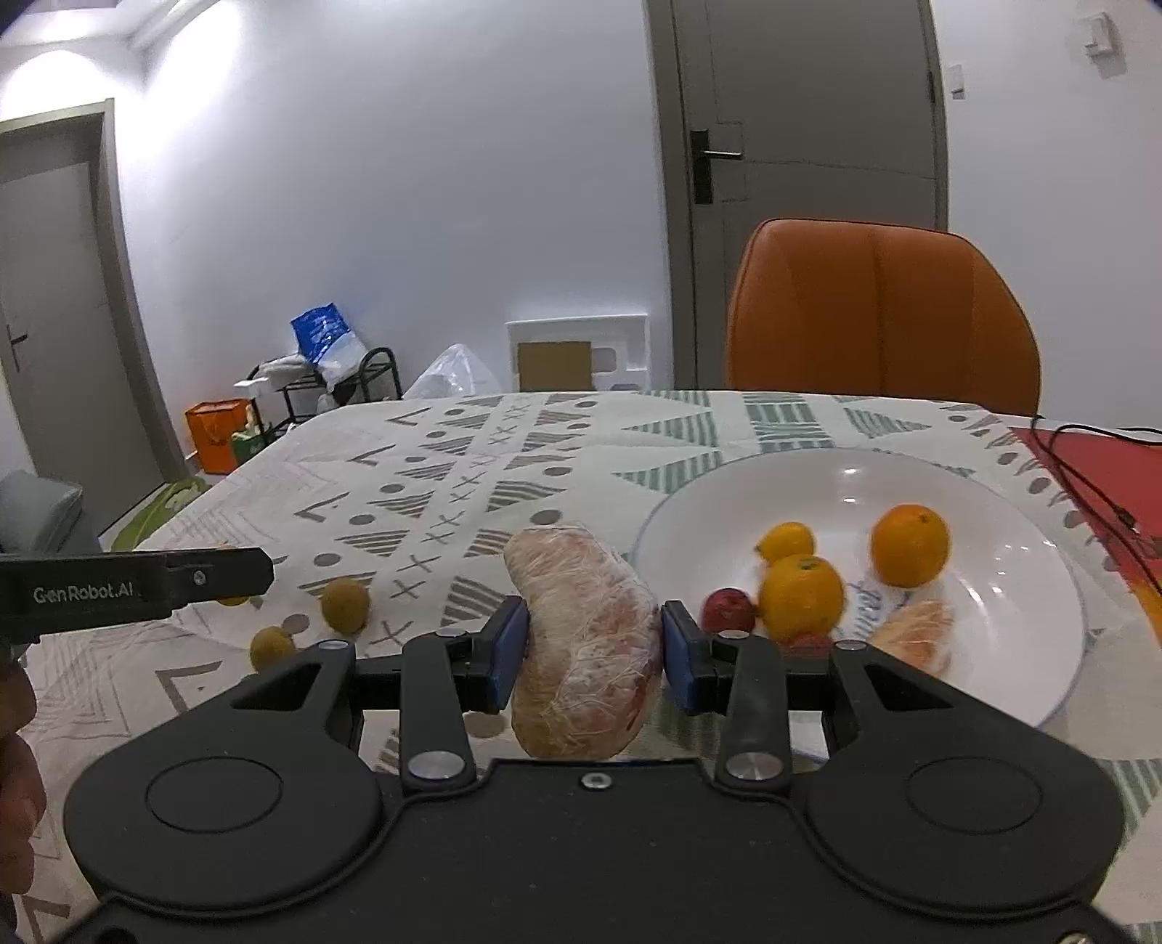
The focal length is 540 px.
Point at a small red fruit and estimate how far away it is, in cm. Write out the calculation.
Position in the image: (728, 608)
Opposite edges: (702, 611), (755, 609)
Apparent span = √((755 − 702)² + (611 − 609)²) = 53 px
Actual span ≈ 2.2 cm
Distance from the camera = focal length × actual span ÷ apparent span = 540 × 2.2 ÷ 53 = 22.4 cm
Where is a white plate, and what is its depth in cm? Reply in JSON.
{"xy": [1006, 584], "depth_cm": 20.3}
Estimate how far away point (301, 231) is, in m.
1.69
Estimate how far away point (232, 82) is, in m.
1.37
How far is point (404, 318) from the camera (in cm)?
180.0
